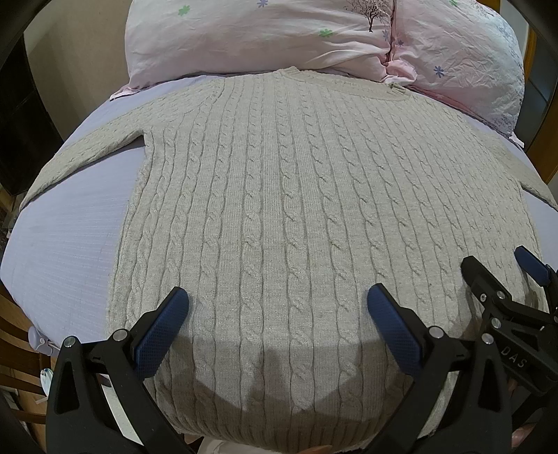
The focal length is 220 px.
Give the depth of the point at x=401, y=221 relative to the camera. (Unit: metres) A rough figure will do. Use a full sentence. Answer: The distance between the lens and the point at x=401, y=221 is 0.12 m.
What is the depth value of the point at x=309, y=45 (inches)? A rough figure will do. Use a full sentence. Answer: The distance between the lens and the point at x=309, y=45 is 10 in.
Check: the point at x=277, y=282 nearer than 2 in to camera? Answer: No
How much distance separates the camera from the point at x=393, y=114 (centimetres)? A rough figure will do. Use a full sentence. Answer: The distance between the lens and the point at x=393, y=114 is 21 cm.
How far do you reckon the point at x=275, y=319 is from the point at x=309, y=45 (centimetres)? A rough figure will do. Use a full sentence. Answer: The point at x=275, y=319 and the point at x=309, y=45 sit about 36 cm from each other.
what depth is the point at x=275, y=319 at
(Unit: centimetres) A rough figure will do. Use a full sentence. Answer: The depth of the point at x=275, y=319 is 10 cm.
